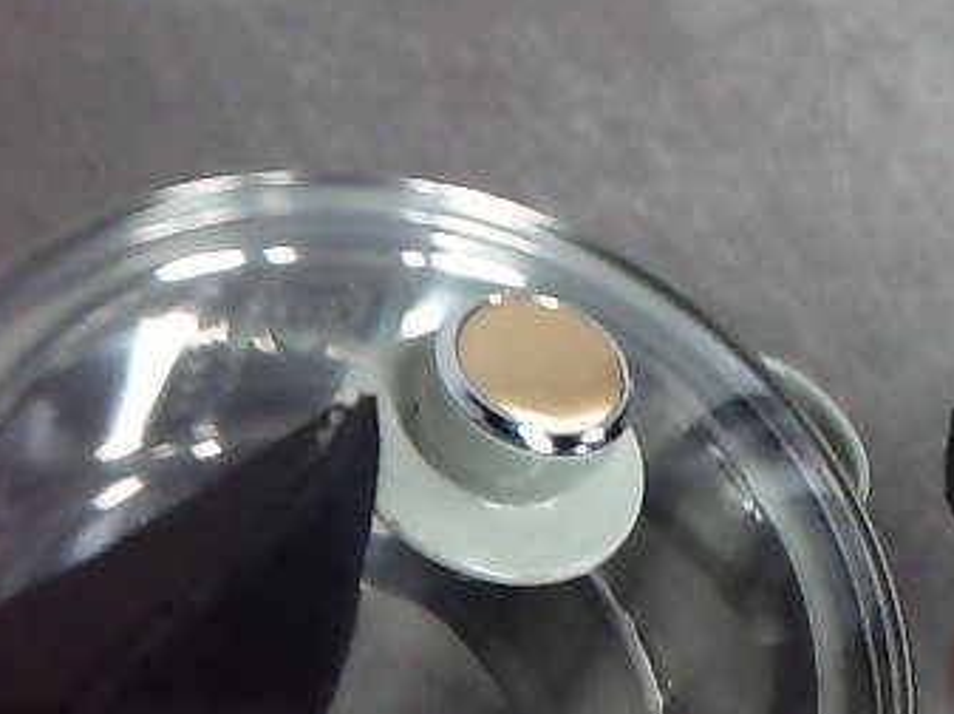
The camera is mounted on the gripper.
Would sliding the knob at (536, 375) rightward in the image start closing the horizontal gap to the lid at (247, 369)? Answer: No.
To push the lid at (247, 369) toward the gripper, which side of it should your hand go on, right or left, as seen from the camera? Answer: Left.
